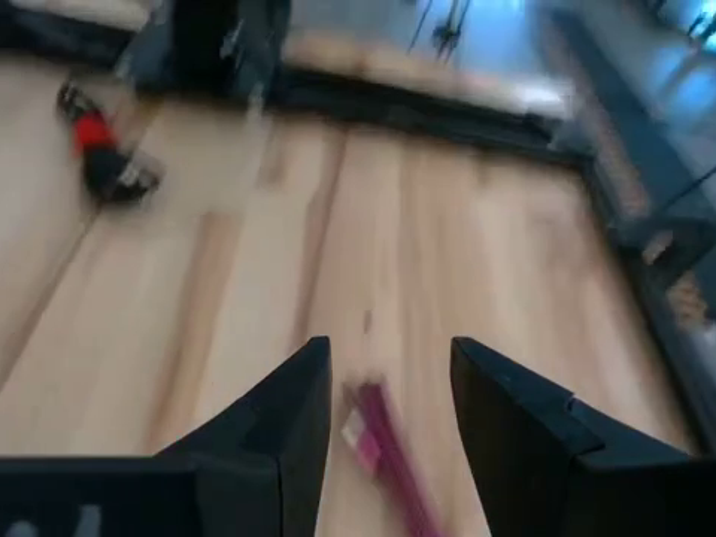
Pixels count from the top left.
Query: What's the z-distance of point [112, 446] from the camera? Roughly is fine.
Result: roughly 9 inches
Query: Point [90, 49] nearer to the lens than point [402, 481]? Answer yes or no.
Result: no
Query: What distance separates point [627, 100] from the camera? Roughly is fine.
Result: roughly 104 inches
